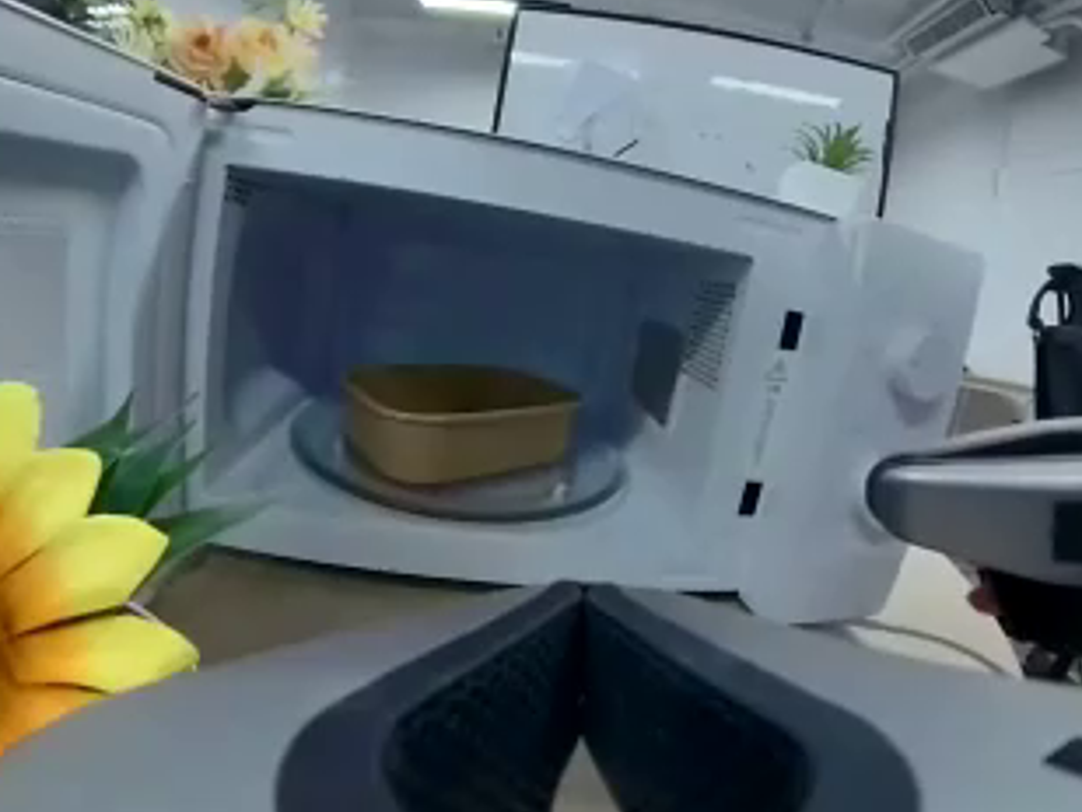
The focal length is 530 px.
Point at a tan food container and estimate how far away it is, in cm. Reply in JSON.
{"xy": [460, 425], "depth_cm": 31.9}
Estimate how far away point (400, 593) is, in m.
0.280
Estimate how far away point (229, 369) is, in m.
0.277
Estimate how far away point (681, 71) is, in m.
1.452
